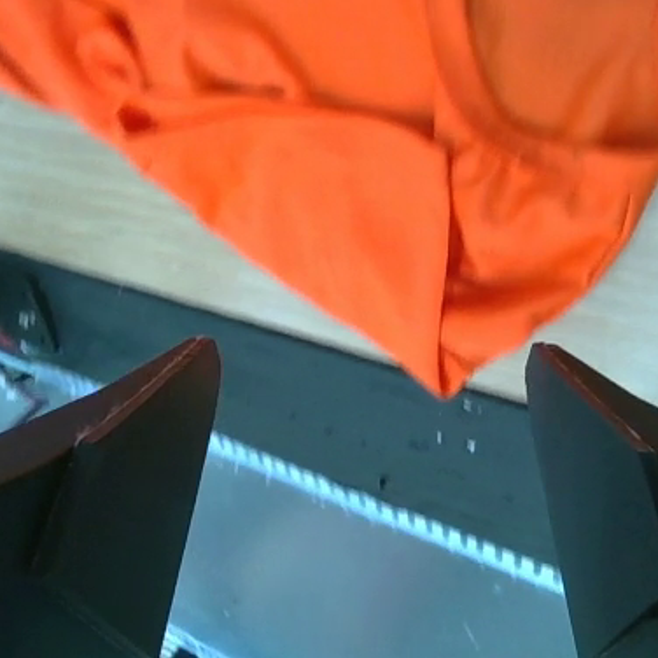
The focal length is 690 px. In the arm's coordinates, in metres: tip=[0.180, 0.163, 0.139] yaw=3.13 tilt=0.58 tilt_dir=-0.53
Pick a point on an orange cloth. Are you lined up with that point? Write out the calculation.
Orange cloth: pixel (387, 60)
Spot straight below the gripper: (547, 150)
Gap right in the picture ~ -0.064 m
Gap up in the picture ~ 0.020 m
Picture right, in the arm's axes = (cos(yaw), sin(yaw)) = (cos(3.13), sin(3.13)) = (-1.000, 0.012)
Picture up, in the arm's axes = (-sin(yaw), cos(yaw)) = (-0.012, -1.000)
Move = gap right * picture right + gap up * picture up = -0.064 * (-1.000, 0.012) + 0.020 * (-0.012, -1.000) = (0.064, -0.021) m
Goal = tip + move = (0.180, 0.163) + (0.064, -0.021) = (0.244, 0.142) m
Length of the move = sqrt(0.064**2 + (-0.021)**2) = 0.067 m
Lined up (within 0.02 m)? 0.067 >= 0.02, so no
